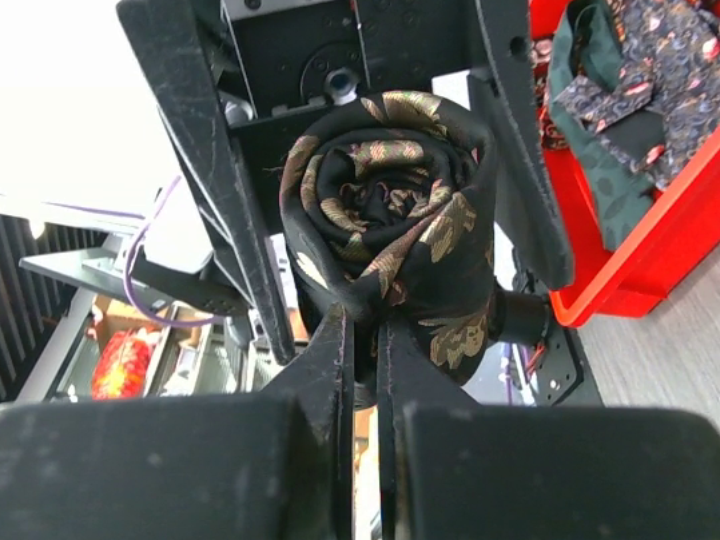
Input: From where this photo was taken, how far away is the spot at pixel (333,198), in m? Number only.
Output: 0.144
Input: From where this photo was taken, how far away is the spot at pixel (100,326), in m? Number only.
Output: 4.030
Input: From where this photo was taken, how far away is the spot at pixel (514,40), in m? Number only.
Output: 0.177
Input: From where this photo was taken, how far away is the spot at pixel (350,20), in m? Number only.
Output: 0.197
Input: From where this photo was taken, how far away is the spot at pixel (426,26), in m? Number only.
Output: 0.191
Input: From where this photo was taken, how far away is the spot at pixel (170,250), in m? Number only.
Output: 0.471
